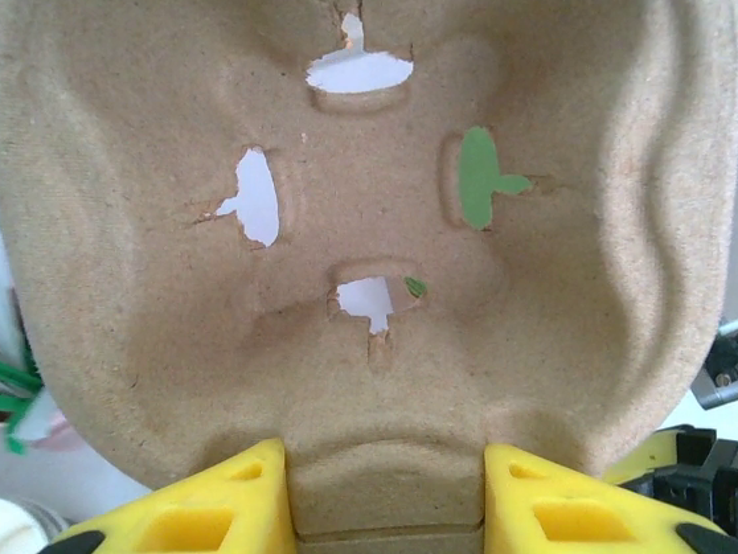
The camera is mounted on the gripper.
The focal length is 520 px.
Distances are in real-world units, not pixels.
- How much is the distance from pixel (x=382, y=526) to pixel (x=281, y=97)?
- about 79 millimetres
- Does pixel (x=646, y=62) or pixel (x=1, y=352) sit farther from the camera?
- pixel (x=1, y=352)
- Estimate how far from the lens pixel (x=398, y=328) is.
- about 104 millimetres
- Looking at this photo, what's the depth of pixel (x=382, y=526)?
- about 83 millimetres
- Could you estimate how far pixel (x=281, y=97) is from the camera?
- about 100 millimetres
